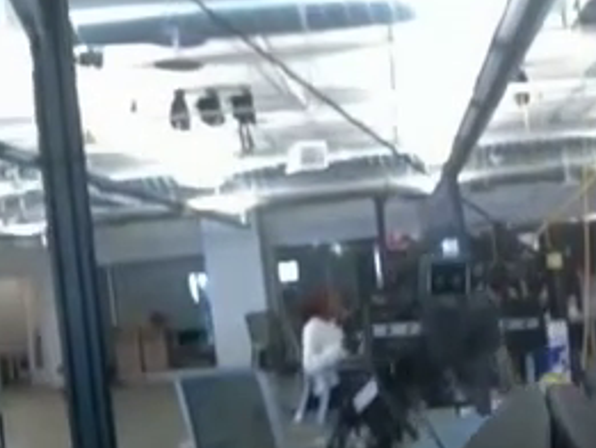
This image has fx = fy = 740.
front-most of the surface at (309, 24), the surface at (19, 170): The surface at (309, 24).
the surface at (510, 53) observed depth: 3.32 metres.
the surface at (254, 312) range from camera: 4.79 metres.
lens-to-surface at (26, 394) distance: 4.72 metres.
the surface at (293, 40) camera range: 4.47 metres.
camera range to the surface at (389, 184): 4.70 metres.
